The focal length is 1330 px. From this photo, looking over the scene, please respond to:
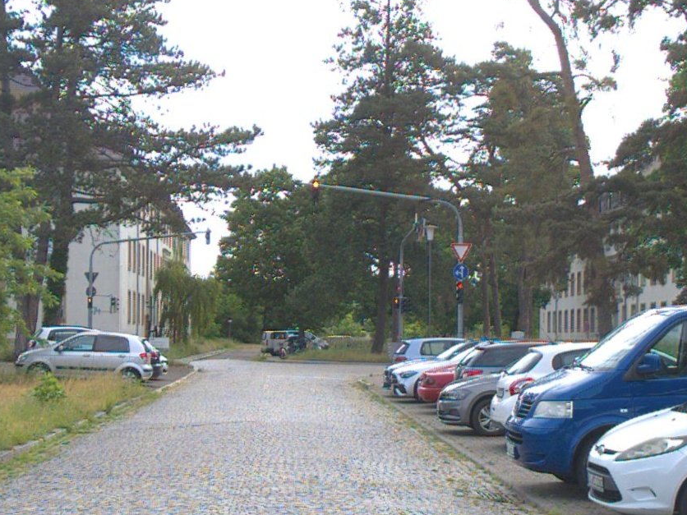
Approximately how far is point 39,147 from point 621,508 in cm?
5125

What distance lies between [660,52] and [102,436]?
22656mm

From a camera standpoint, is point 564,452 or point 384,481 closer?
point 564,452

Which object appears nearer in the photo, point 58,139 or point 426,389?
point 426,389

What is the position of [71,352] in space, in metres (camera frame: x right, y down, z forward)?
(-7.43, 2.47, 36.04)

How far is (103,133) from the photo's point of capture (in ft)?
180

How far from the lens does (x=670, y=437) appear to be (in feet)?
36.8

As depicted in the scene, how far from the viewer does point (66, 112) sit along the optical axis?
5365 centimetres

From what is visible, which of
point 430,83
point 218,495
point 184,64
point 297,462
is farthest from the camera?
point 430,83

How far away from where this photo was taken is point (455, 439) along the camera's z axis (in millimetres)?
20616

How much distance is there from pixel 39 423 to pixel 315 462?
5678mm

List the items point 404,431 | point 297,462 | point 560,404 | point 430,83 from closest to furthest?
point 560,404, point 297,462, point 404,431, point 430,83

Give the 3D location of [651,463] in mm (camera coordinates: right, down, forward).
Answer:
(2586, 1650, 11167)

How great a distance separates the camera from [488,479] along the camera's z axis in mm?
15603

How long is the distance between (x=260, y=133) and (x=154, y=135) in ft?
17.6

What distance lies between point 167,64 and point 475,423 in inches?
1666

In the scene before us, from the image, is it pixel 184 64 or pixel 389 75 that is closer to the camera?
pixel 184 64

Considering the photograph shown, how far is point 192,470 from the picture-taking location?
49.1 feet

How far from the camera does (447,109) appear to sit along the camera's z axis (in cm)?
7696

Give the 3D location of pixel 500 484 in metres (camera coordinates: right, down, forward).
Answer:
(1.80, 2.49, 15.23)

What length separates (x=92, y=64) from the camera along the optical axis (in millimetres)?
54223

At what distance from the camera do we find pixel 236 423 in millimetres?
23025

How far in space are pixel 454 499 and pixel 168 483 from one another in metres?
3.02
